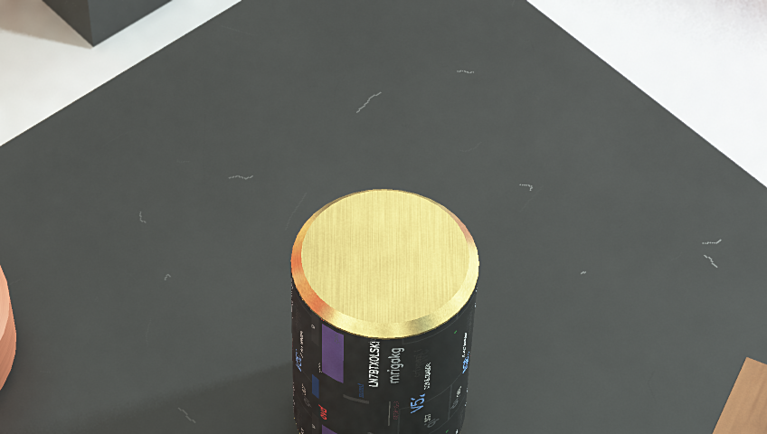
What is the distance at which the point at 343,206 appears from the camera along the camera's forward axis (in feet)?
2.811

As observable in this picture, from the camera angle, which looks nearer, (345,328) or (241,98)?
(345,328)

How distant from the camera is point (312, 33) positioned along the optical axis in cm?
106.8

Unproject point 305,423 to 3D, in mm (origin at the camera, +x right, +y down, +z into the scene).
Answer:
(-33, 87, 900)

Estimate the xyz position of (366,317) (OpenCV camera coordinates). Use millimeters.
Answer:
(-6, 39, 823)

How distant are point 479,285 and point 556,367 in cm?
5.5

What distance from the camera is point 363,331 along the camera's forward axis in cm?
82.2

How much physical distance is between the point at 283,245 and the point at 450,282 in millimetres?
166

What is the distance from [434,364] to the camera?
846 millimetres

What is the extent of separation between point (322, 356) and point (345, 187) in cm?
17.3

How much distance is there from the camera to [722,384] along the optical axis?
94.1cm

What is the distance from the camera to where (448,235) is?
0.849 m

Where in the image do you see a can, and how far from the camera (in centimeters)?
[382, 316], 82.3 centimeters

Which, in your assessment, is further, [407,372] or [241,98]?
[241,98]

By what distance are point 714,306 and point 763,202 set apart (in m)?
0.068

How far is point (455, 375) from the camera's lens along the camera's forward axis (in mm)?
868

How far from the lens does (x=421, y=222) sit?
0.853 m
